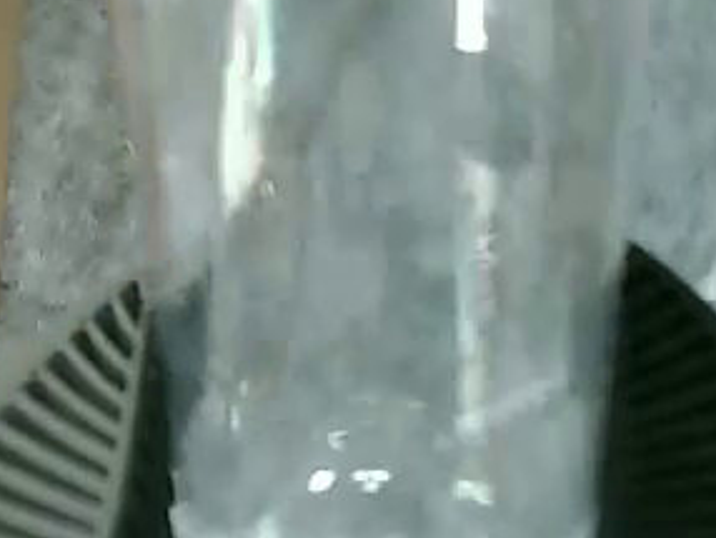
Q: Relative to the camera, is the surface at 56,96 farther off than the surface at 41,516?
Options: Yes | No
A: Yes
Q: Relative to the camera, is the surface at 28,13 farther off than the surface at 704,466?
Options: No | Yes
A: Yes
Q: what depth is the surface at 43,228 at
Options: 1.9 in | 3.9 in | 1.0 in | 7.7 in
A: 7.7 in
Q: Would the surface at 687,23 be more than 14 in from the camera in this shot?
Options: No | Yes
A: No
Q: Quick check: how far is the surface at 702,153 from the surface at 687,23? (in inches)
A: 0.9 in
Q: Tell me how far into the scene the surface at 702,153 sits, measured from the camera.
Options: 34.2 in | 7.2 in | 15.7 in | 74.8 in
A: 7.2 in
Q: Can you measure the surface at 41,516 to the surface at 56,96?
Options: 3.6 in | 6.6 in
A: 3.6 in
